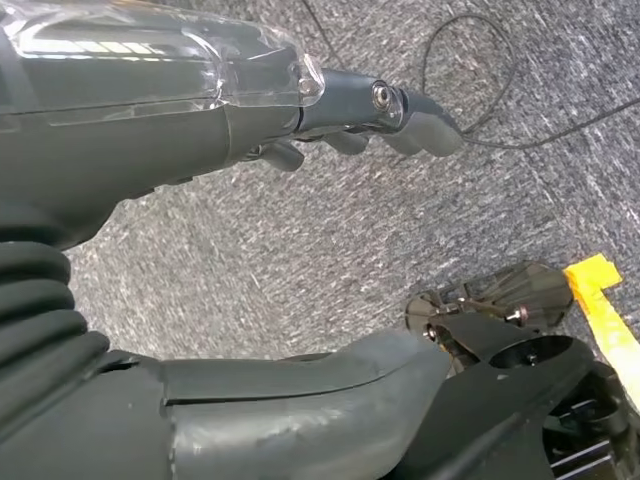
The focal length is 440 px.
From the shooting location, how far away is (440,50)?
2.036ft

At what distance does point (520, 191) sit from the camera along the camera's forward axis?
0.590 metres

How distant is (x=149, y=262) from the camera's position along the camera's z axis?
94.6 centimetres

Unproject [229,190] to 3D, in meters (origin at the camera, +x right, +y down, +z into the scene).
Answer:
(-0.166, -0.092, 0.828)

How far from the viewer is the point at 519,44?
0.570 meters

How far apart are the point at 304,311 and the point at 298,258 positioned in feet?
0.313

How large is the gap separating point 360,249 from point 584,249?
0.332m

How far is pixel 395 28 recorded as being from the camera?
0.648 metres

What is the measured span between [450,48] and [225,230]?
504 mm

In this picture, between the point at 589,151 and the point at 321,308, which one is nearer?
the point at 589,151

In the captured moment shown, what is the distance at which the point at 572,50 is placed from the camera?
1.776 feet

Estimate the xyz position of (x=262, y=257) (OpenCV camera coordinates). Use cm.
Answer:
(-10.3, 3.2, 80.8)

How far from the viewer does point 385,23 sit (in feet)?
2.147

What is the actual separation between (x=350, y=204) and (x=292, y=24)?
315 millimetres

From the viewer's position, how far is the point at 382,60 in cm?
66.2

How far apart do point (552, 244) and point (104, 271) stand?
0.918 metres

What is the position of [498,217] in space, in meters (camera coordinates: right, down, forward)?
(0.259, -0.033, 0.607)

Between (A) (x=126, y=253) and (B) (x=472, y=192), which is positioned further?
(A) (x=126, y=253)

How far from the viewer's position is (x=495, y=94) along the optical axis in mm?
591

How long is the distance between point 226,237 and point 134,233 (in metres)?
0.246
